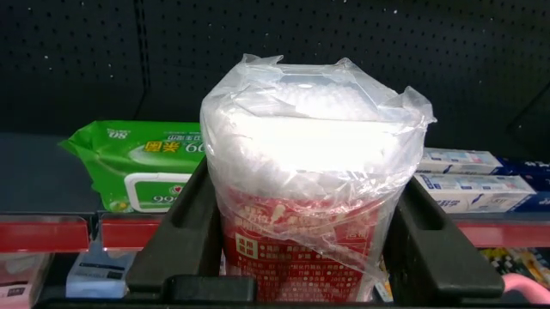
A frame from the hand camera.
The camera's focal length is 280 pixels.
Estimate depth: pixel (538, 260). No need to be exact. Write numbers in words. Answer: eighty-nine centimetres
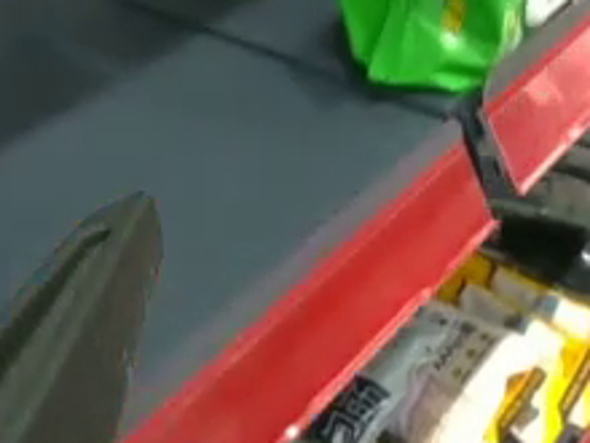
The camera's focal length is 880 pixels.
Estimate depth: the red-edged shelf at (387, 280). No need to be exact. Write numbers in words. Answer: thirty centimetres
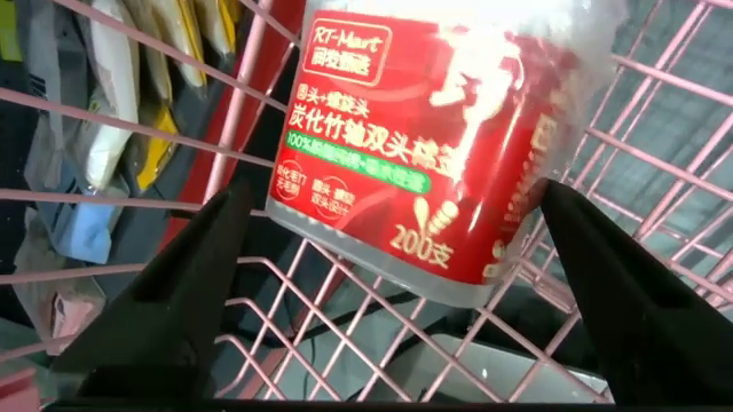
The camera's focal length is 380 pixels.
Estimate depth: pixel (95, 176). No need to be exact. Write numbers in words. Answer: forty-two centimetres
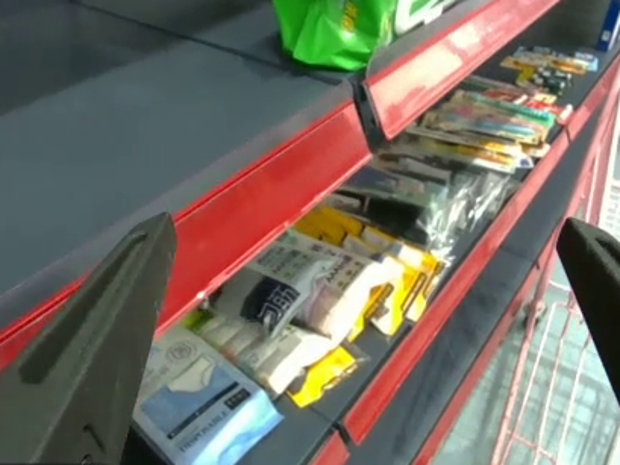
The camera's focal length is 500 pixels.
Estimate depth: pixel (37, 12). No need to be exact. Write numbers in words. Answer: forty-three centimetres
